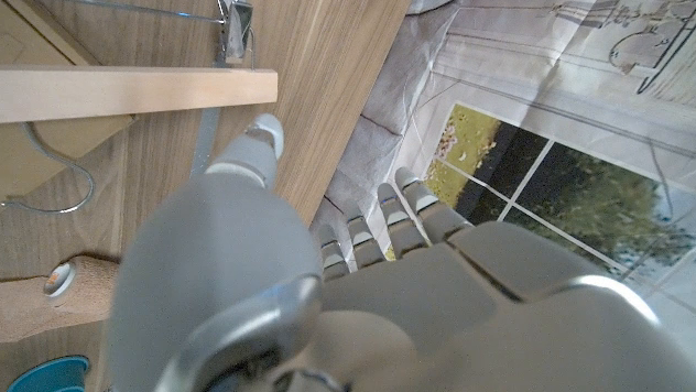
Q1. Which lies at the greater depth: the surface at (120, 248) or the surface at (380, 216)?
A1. The surface at (380, 216)

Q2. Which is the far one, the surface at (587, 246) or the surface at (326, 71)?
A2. The surface at (326, 71)

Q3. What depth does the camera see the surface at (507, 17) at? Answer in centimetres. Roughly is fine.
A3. 31 cm

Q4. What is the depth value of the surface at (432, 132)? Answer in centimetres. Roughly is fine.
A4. 39 cm

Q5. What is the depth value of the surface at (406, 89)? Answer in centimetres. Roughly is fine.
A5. 42 cm

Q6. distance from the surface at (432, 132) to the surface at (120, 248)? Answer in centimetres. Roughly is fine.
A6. 45 cm

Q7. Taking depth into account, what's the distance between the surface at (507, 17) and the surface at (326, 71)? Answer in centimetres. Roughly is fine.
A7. 24 cm

